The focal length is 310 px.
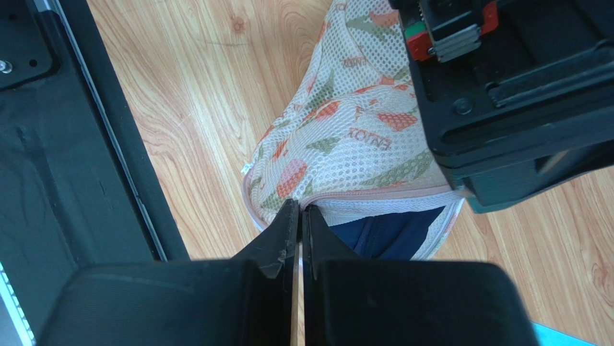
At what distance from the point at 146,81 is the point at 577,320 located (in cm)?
46.7

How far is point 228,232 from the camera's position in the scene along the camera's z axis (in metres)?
0.279

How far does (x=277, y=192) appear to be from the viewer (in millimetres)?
157

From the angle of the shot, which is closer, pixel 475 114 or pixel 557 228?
pixel 475 114

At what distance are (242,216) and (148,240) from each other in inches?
3.41

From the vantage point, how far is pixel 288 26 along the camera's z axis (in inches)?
10.93

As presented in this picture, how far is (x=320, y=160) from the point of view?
14.6 centimetres

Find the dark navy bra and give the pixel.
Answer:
[385, 234]

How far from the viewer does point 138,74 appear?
0.271 metres

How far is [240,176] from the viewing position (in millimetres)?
279

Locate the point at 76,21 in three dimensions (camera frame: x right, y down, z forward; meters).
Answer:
(-0.198, -0.131, 0.268)

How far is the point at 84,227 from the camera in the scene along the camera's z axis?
0.268 metres

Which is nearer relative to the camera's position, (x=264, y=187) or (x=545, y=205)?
(x=264, y=187)

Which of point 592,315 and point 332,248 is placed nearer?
point 332,248

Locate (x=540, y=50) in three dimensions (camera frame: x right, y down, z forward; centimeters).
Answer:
(5.0, -2.6, 6.5)

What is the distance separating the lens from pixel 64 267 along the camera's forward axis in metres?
0.266

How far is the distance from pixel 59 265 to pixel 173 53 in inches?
8.29

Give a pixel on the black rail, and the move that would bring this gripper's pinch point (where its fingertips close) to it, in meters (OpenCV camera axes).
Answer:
[43, 144], offset (-0.223, -0.041, 0.114)

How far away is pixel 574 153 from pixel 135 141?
29.4 cm
